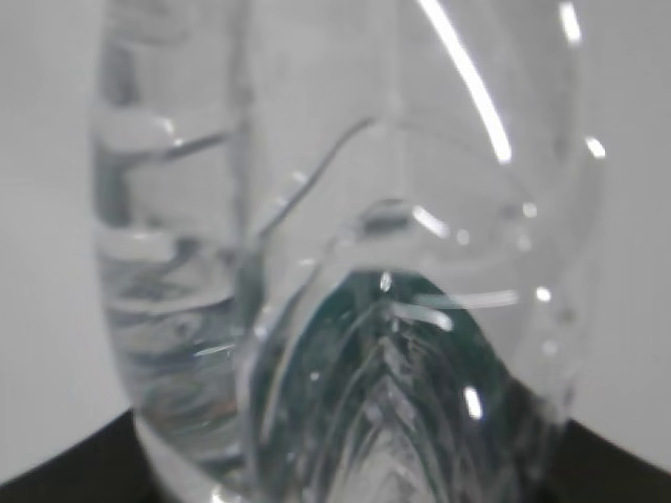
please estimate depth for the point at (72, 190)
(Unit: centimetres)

37.3 centimetres

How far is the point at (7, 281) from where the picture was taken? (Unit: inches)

13.0 inches

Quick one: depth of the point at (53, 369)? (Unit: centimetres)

37.2 centimetres

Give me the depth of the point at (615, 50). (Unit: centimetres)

31.1 centimetres

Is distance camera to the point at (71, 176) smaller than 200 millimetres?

No

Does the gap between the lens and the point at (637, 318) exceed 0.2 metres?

Yes

